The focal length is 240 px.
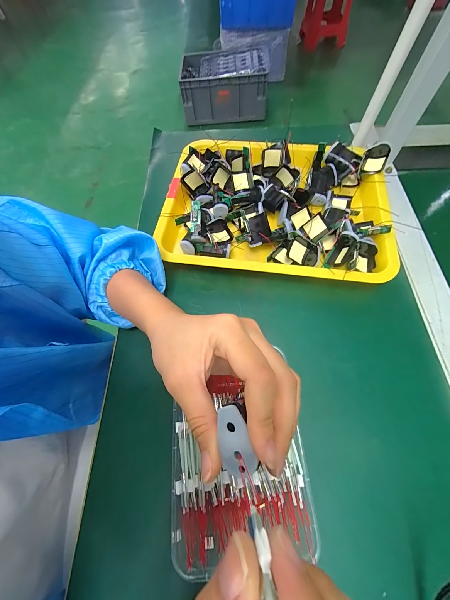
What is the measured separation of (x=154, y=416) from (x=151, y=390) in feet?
0.101

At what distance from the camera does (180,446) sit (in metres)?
0.205

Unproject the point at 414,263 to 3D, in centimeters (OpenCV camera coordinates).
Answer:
(26.3, -5.1, 32.7)

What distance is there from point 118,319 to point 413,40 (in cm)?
52.2

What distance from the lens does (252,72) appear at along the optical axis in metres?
1.540

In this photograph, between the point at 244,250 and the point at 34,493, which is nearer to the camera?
the point at 34,493

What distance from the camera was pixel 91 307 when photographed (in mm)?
272

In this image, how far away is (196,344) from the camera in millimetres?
156

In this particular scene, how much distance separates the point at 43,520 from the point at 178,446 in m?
0.155

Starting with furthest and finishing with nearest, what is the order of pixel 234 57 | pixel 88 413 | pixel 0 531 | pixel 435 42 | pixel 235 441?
pixel 234 57 > pixel 435 42 > pixel 88 413 > pixel 0 531 > pixel 235 441

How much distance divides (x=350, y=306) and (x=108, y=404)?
1.090 ft

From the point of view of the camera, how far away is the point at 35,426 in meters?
0.190

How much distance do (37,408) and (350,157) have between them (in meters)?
0.513

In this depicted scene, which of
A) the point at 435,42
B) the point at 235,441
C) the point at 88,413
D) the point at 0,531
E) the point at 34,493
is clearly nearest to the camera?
the point at 235,441

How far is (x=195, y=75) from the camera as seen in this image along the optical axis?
68.68 inches

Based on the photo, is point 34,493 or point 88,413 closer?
point 34,493

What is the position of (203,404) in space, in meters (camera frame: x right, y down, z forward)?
(-0.013, 0.064, 0.145)

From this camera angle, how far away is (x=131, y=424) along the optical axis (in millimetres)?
274

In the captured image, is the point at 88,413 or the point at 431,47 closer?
the point at 88,413

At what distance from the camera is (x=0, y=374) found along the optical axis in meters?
0.171

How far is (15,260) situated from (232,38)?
8.206ft

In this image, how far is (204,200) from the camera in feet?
1.239

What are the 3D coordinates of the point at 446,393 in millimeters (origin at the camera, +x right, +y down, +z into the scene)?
(245, 103, 260)
